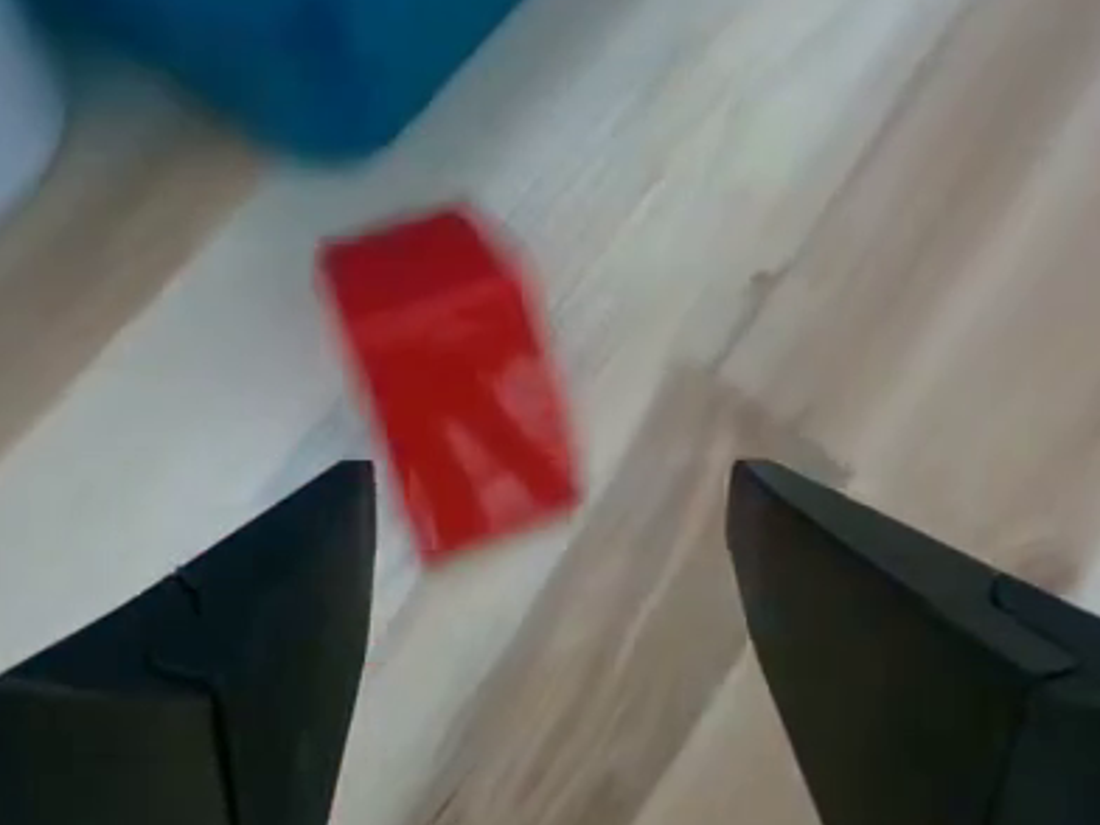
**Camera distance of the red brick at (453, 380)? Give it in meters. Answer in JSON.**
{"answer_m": 0.147}

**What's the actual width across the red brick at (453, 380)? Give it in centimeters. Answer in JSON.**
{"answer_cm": 3.0}

